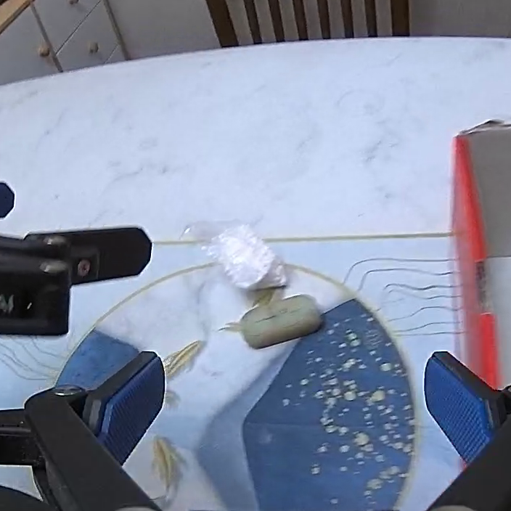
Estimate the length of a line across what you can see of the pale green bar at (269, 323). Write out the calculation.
True span ≈ 5.1 cm
Edge pixels: (241, 332), (317, 309)
Span in the image = √((317 − 241)² + (332 − 309)²) = 79 px
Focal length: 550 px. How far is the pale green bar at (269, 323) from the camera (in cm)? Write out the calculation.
Depth = focal length × true span / span in the image = 550 × 5.1 / 79 = 35.5 cm
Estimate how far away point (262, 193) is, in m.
0.444
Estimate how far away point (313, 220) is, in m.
0.416
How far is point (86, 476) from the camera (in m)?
0.064
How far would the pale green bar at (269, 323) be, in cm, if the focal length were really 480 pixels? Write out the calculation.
Depth = focal length × true span / span in the image = 480 × 5.1 / 79 = 31.0 cm
